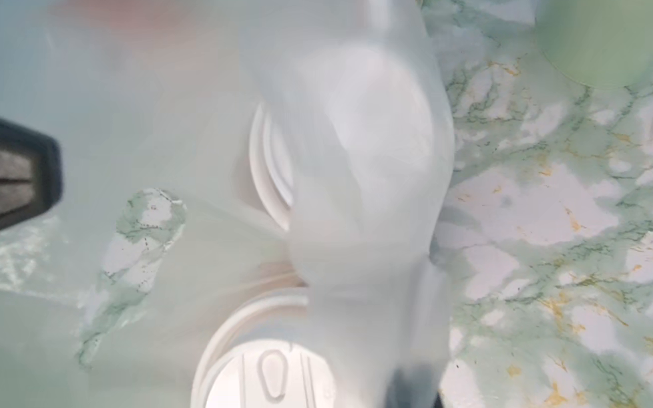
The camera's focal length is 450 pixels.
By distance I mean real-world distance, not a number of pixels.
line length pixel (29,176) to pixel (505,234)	30 cm.
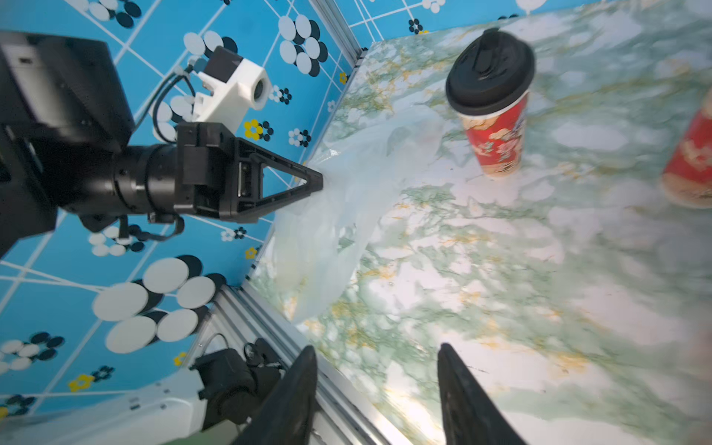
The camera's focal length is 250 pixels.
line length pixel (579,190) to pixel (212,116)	44 cm.
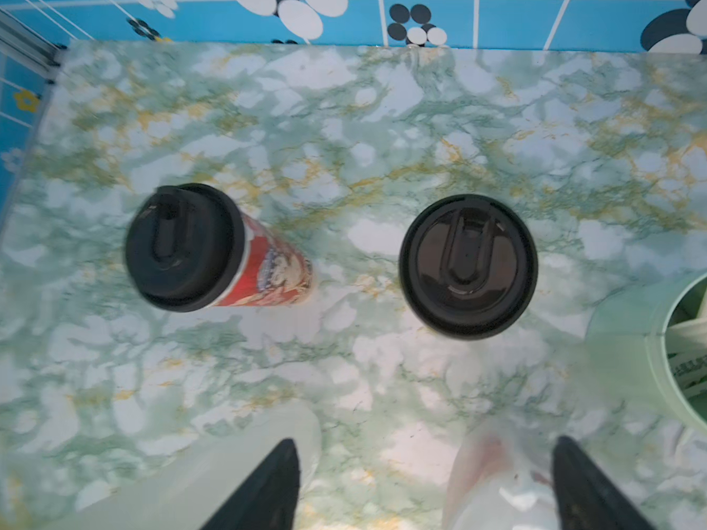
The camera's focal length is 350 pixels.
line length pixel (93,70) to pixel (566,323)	71 cm.
